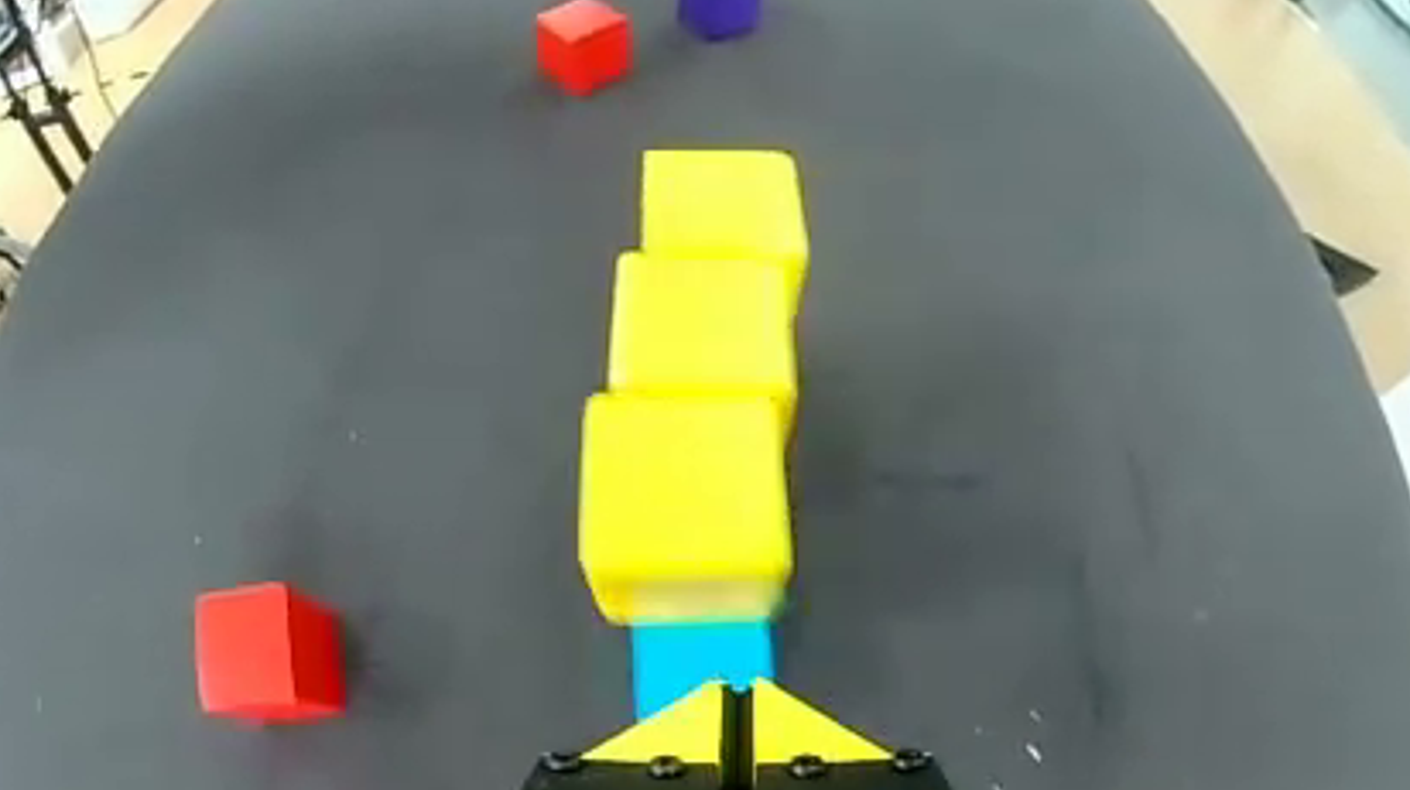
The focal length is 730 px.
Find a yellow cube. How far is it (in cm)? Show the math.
Position in the image: (686, 477)
Endpoints: (580, 509), (785, 509)
Size in pixels = 785 - 580 = 205 px
Physical size: about 3.2 cm
Depth = focal length * physical size / size in pixels = 730 * 3.2 / 205 = 11.4 cm
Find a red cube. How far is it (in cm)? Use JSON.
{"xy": [268, 641], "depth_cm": 13.8}
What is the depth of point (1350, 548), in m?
0.209
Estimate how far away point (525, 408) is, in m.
0.207
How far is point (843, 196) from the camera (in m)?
0.262
